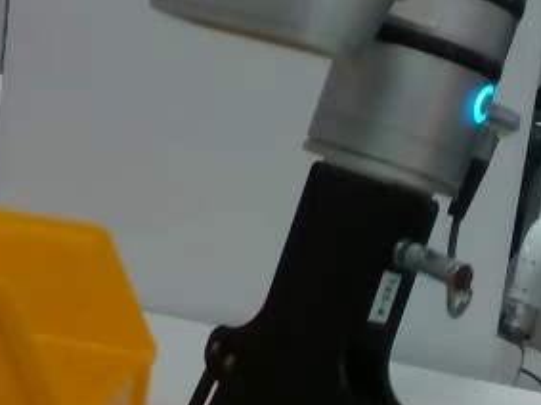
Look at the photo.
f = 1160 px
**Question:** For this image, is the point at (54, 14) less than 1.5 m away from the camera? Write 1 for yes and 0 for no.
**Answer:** 1

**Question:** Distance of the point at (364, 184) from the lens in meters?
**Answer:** 0.412 m

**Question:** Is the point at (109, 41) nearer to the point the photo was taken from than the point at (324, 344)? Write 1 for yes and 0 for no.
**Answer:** 0

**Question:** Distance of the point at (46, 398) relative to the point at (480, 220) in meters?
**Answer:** 0.460 m

